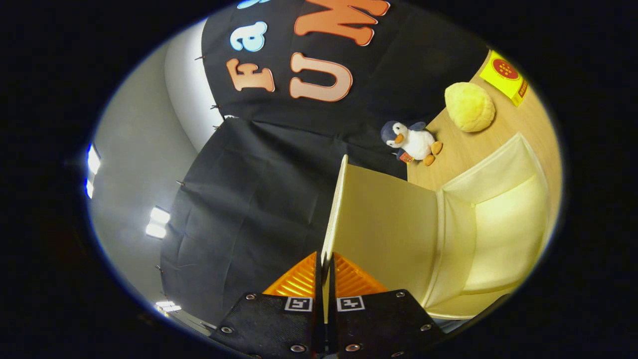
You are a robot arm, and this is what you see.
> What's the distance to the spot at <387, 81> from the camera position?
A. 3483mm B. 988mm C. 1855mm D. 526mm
D
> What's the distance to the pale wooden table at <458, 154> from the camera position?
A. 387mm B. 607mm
A
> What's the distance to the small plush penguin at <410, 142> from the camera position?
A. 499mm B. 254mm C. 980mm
A
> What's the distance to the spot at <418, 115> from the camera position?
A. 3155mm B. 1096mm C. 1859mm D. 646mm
D
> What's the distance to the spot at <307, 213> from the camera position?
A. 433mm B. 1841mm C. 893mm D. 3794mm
C
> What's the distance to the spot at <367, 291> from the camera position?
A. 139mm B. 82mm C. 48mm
B
